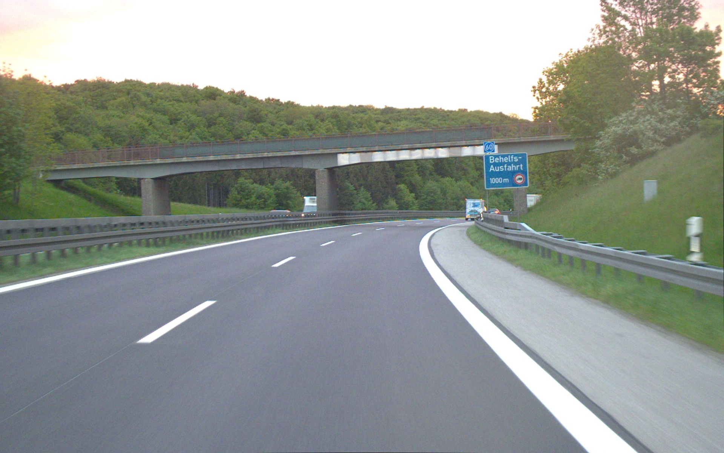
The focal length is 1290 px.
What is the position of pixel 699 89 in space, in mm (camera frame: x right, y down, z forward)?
(19676, -7611, 74796)

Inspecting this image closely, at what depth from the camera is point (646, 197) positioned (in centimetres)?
4673

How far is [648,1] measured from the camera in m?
70.6

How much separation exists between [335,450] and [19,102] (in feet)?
235

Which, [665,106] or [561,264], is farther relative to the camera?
[665,106]

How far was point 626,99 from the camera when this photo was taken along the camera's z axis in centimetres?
7274

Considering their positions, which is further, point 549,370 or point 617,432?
point 549,370

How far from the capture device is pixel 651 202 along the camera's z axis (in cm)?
4523

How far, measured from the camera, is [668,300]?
17.6m

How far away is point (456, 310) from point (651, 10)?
184 ft

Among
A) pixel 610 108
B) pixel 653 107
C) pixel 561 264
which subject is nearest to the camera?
pixel 561 264

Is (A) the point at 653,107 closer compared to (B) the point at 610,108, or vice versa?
(A) the point at 653,107

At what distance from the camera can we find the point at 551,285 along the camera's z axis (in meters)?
24.2

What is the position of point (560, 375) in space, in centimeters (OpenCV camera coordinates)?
(183, 138, 1174)

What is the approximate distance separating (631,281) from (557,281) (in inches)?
155

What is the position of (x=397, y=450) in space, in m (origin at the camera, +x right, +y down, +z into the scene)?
(0.24, 1.42, 8.08)

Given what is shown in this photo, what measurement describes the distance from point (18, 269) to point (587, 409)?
1937 cm

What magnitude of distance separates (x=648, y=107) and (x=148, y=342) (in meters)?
59.0

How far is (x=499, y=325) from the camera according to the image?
1633 cm

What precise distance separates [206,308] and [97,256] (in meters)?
14.9

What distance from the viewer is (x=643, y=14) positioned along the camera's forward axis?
73.5m

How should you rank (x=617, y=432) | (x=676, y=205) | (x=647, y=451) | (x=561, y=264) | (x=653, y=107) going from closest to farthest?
(x=647, y=451) < (x=617, y=432) < (x=561, y=264) < (x=676, y=205) < (x=653, y=107)

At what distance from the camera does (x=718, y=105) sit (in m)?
68.5
